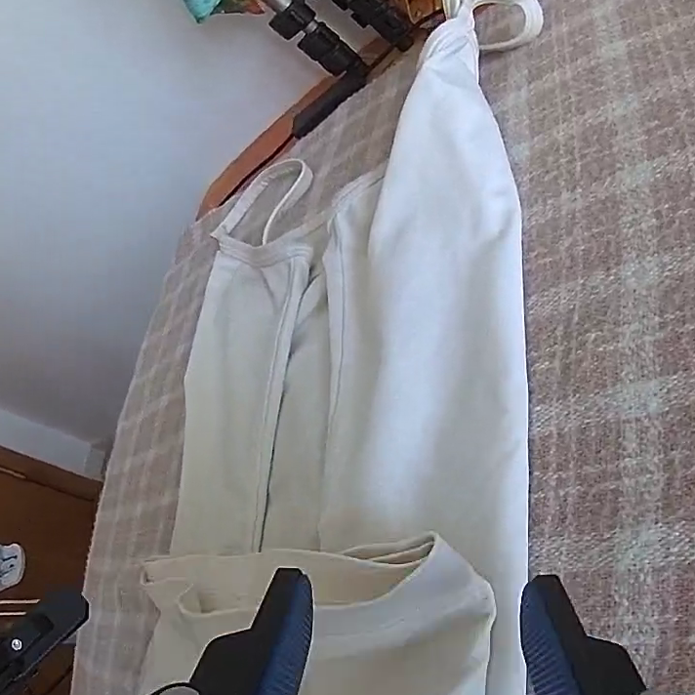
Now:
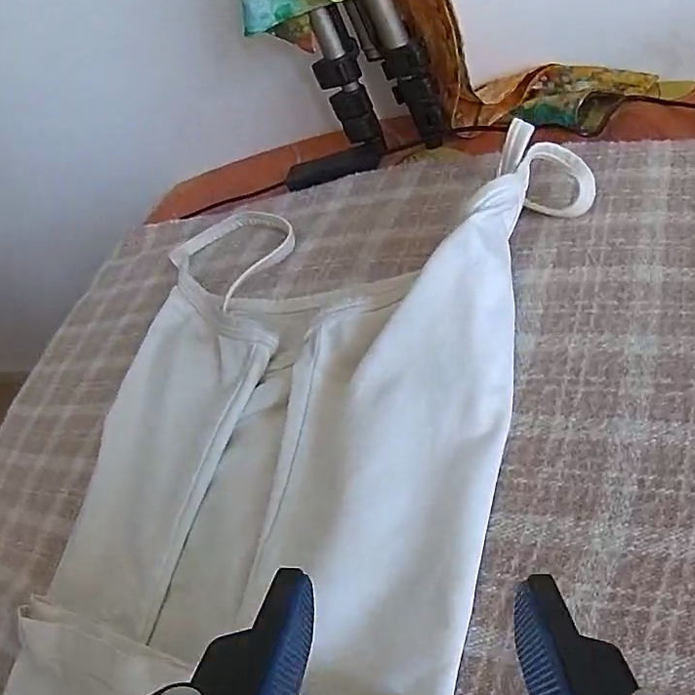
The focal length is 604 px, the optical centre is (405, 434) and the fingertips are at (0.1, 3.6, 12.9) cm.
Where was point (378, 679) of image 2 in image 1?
[452, 491]
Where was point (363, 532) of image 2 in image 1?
[410, 363]
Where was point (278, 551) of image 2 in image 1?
[346, 420]
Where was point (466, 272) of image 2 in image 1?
[437, 110]
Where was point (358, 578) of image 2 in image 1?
[415, 404]
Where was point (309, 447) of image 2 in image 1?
[353, 317]
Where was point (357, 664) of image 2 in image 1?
[431, 483]
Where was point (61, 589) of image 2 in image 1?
[179, 546]
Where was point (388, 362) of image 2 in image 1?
[394, 214]
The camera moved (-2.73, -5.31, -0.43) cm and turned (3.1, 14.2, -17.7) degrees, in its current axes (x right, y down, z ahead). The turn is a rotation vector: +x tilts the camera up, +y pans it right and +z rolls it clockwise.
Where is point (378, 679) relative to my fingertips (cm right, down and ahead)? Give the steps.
Same point in image 1: (452, 491)
Lens distortion: too large to triangulate
Depth ≈ 17.5 cm
Right of the camera ≈ -0.8 cm
Down from the camera ≈ 7.6 cm
Offset = (right, down, depth) - fingertips = (-0.8, 7.6, 17.5) - (0.1, 3.6, 12.9) = (-0.9, 4.0, 4.6) cm
Would closing now pinch that exact spot? no
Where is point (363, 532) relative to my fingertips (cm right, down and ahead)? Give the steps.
Same point in image 1: (410, 363)
Lens distortion: small
Without the rotation = (410, 363) rotated by (-3.1, -14.2, 17.7) degrees = (277, 376)
Shift in y = 376 - 532 = -156 px
Pixels from centre = 376 - 434 = -58 px
Depth = (focal length · move down - pixels from centre · move ahead) / shift = (604 · (-5.31) - (-58) · (-0.43)) / (-156) = (-3207.24 - 24.94) / (-156) = -3232.18 / (-156) = 20.7 cm
Right of the camera = (x - centre x) · depth / focal length = (363 - 405) · 20.7 / 604 = -1.4 cm
Down from the camera = (y - centre y) · depth / focal length = (532 - 434) · 20.7 / 604 = 3.4 cm
Offset = (right, down, depth) - fingertips = (-1.4, 3.4, 20.7) - (0.1, 3.6, 12.9) = (-1.5, -0.2, 7.8) cm
Would closing now pinch that exact spot? no
